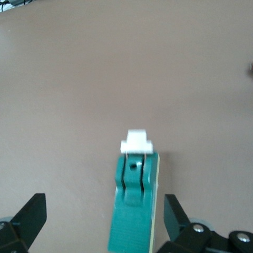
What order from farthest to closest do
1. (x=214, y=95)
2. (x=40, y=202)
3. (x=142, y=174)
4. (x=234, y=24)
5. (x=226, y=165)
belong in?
1. (x=234, y=24)
2. (x=214, y=95)
3. (x=226, y=165)
4. (x=142, y=174)
5. (x=40, y=202)

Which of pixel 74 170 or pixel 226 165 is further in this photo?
pixel 74 170

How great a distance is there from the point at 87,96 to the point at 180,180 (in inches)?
8.50

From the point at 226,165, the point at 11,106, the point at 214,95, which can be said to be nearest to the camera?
the point at 226,165

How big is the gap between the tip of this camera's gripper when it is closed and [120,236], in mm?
77

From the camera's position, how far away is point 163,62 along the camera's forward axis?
14.21 inches

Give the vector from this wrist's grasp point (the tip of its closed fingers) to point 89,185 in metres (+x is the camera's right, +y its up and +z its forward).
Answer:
(-0.036, -0.020, 0.125)

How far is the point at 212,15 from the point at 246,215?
0.342 m

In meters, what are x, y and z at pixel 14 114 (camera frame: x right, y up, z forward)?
(-0.225, 0.024, 0.401)

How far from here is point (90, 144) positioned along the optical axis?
320 millimetres

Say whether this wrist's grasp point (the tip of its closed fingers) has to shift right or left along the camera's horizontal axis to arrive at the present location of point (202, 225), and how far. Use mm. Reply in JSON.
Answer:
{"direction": "right", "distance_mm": 57}

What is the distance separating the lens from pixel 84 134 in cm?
33.3

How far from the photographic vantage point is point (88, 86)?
381 millimetres

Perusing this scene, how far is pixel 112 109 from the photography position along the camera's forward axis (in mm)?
342

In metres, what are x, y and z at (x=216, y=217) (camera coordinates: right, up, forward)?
(0.101, -0.102, 0.231)

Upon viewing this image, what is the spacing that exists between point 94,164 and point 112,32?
292 millimetres

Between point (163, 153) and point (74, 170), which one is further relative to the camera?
point (74, 170)

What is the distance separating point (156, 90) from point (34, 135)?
23.0cm

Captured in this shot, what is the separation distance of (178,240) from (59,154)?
0.876 feet

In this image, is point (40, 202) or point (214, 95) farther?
point (214, 95)

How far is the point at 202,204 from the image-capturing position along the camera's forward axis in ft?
0.788

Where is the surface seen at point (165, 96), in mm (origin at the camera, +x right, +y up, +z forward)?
(62, 47, 326)

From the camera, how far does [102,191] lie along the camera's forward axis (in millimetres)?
279

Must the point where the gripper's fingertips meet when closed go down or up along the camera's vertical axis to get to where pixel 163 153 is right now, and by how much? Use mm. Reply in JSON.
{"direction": "up", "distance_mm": 27}

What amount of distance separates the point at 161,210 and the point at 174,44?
28.4 centimetres

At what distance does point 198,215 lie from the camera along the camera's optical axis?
0.236 meters

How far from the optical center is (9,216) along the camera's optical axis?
0.296 metres
